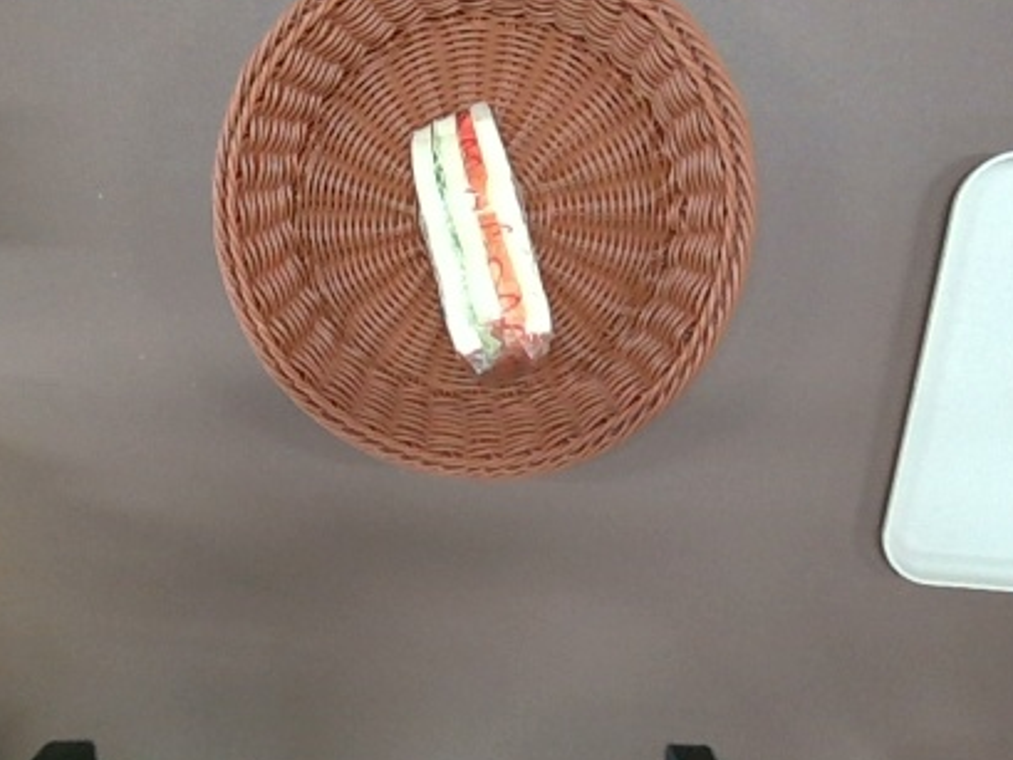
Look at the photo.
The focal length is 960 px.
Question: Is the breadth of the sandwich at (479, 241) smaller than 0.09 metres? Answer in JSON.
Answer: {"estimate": true}

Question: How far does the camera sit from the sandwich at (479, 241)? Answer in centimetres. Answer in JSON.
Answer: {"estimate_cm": 48.4}

